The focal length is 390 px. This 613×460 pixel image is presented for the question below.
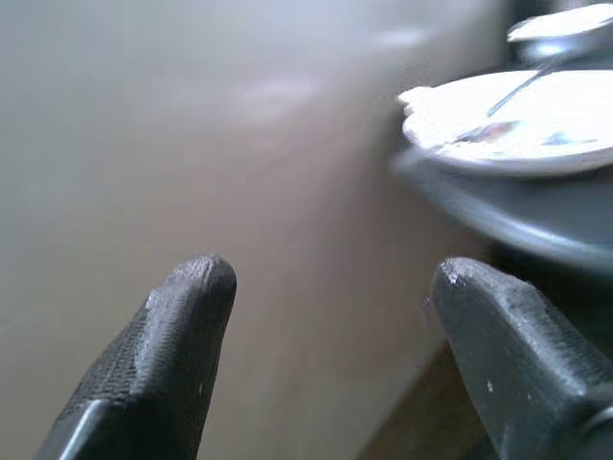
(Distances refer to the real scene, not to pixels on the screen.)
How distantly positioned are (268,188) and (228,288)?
37.8cm

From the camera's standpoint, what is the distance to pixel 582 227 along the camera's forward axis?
27.7cm

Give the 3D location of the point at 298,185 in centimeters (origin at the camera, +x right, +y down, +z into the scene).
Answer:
(-1.5, -5.6, 50.1)

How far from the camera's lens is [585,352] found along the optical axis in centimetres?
6.0

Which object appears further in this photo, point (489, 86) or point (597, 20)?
point (597, 20)

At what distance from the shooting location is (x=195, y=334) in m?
0.073

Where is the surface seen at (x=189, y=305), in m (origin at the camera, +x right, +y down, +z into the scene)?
(-0.023, 0.015, 0.075)

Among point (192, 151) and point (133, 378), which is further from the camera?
point (192, 151)

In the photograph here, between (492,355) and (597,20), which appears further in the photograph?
(597,20)

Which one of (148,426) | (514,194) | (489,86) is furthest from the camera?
(489,86)

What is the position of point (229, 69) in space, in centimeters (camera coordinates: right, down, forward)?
(-8.0, -15.9, 38.5)

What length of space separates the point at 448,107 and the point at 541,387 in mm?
397

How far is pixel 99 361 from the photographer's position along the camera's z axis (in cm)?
6.4

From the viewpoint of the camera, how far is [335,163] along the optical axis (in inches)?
21.14

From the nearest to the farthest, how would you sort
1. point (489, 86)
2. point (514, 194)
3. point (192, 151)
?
point (514, 194)
point (192, 151)
point (489, 86)

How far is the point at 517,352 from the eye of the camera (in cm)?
6.6

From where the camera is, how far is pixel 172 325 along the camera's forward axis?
69 mm

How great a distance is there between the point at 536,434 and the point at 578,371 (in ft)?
0.042

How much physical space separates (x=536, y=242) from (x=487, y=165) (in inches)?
3.76

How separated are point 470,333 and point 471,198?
287mm

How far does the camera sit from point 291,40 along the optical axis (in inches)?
16.87

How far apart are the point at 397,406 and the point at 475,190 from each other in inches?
28.80

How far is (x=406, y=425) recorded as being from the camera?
0.881 meters
